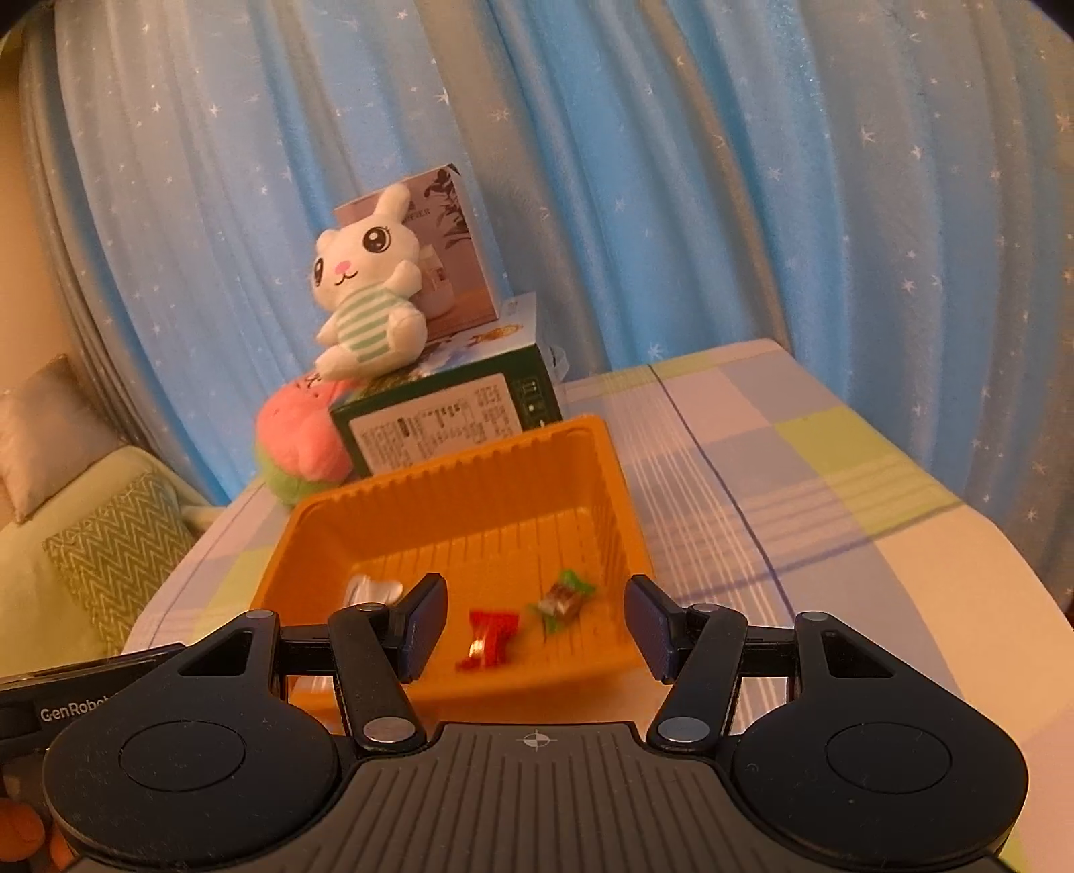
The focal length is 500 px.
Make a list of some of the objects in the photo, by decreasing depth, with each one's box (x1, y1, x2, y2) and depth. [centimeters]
- brown cardboard box: [334, 165, 499, 342], 51.6 cm
- pink plush toy: [254, 372, 358, 505], 49.5 cm
- dark green box: [332, 293, 562, 478], 42.1 cm
- white bunny plush toy: [311, 183, 427, 381], 41.8 cm
- orange plastic bin: [254, 416, 652, 703], 40.1 cm
- green candy packet: [530, 569, 596, 634], 30.8 cm
- red snack packet: [456, 610, 519, 670], 29.9 cm

